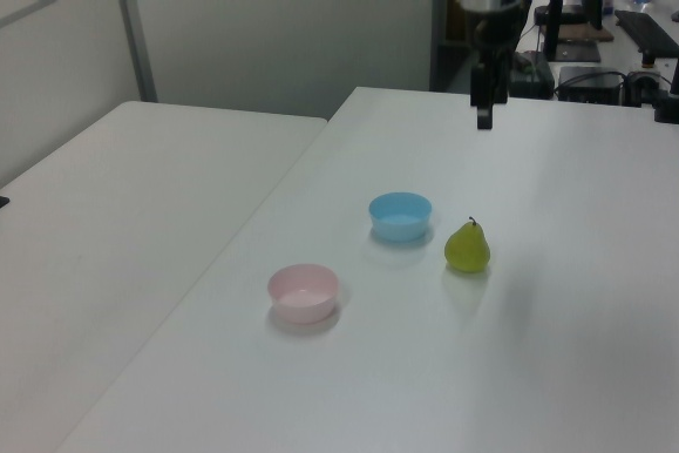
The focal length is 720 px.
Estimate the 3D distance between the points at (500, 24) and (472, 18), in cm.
4.0
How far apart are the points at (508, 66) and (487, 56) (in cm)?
7.2
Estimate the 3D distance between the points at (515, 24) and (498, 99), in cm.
15.1
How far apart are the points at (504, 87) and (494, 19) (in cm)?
15.2
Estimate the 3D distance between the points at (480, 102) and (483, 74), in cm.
4.0
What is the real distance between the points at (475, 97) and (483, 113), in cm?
3.4
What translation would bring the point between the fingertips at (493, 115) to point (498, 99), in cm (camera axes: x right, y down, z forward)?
1.6, -3.2, 2.7
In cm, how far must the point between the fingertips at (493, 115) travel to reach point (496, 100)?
4.5
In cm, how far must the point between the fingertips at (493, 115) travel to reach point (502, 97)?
4.5
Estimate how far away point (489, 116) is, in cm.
105.3
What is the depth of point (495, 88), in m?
1.030
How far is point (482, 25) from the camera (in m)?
0.992
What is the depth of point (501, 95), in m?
1.123
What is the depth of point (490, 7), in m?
0.967
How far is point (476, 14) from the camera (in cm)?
100.5
